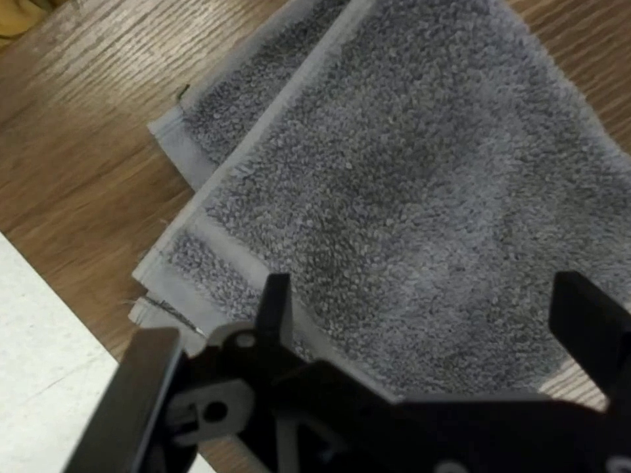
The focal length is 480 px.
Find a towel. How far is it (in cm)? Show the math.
Location: (428, 181)
Edge pixels: (337, 355), (563, 77)
Apparent size = √((563 - 337)² + (355 - 77)²) = 358 px
True size ≈ 14.7 cm
Distance = focal length × true size / apparent size = 480 × 14.7 / 358 = 19.7 cm
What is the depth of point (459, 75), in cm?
18.4
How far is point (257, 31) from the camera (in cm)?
18.7
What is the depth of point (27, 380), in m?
0.961
